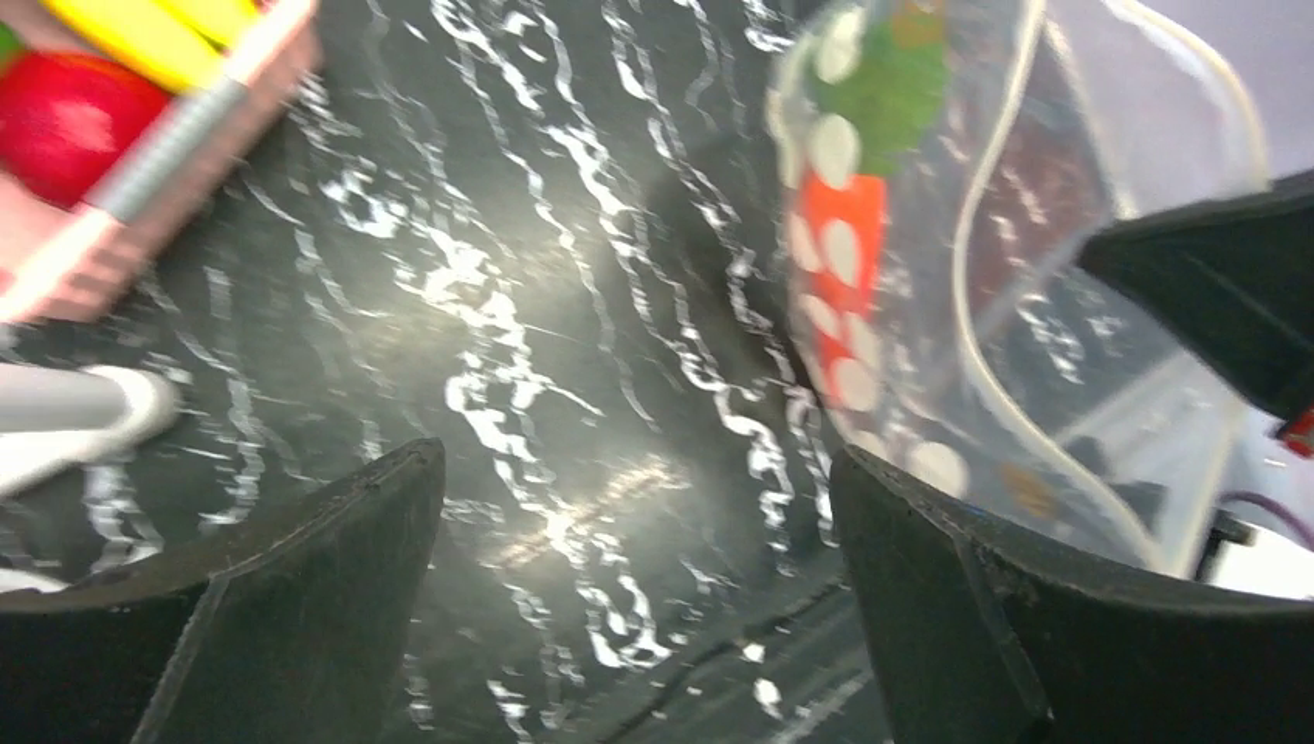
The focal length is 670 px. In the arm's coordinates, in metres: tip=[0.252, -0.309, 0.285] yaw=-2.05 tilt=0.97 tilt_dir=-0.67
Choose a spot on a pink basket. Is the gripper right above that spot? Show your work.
Pink basket: at (75, 254)
Where the gripper would land: (523, 434)
Error right in the picture ≈ -0.196 m
Error up in the picture ≈ 0.078 m
Picture right, in the arm's axes = (cos(yaw), sin(yaw)) = (cos(-2.05), sin(-2.05)) = (-0.461, -0.887)
Picture up, in the arm's axes = (-sin(yaw), cos(yaw)) = (0.887, -0.461)
Move = error right × picture right + error up × picture up = -0.196 × (-0.461, -0.887) + 0.078 × (0.887, -0.461) = (0.160, 0.138) m
Goal = tip + move = (0.252, -0.309) + (0.160, 0.138) = (0.412, -0.171) m
Length of the move = √(0.160² + 0.138²) = 0.211 m
Lined up (within 0.02 m)? 0.211 ≥ 0.02, so no
